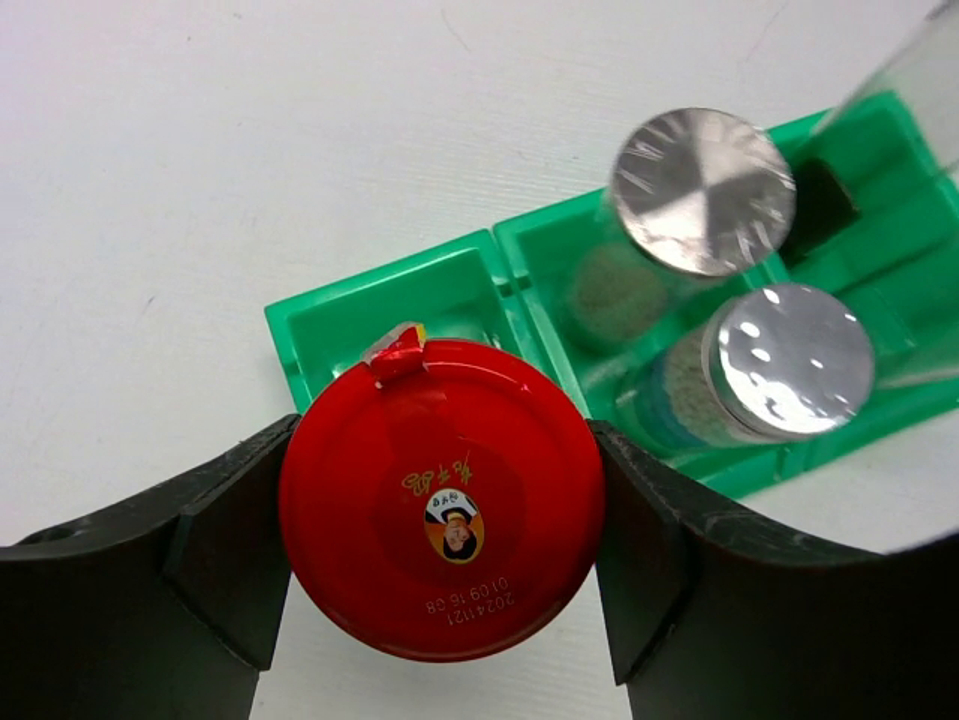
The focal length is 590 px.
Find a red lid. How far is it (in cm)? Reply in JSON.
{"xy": [441, 486], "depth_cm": 11.3}
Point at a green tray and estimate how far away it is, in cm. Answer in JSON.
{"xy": [484, 285], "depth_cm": 31.0}
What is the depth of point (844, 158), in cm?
33.4
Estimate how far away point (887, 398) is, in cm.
32.2
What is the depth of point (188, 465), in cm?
35.0
